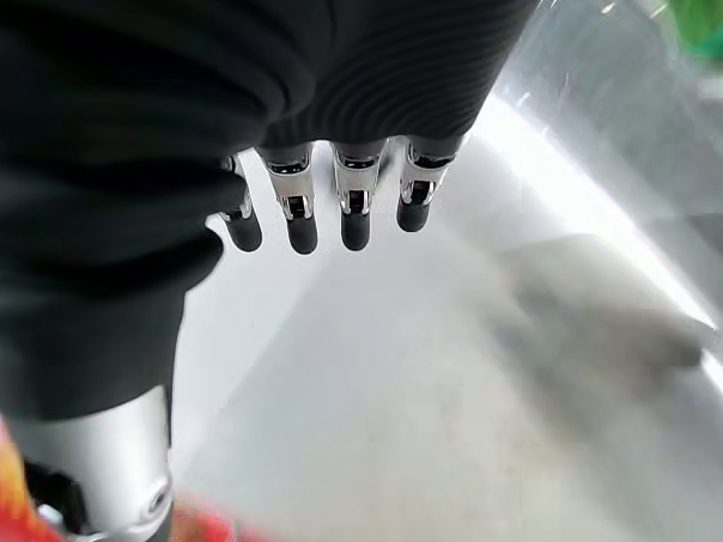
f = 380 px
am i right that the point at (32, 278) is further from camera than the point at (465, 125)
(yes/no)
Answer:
no
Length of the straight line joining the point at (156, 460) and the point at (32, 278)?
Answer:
0.039m
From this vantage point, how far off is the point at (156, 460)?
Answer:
0.066m
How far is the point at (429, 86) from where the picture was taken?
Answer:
0.074m
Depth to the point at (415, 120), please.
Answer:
0.086m
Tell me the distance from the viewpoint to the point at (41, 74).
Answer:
0.037m
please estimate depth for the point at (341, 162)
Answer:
0.119m
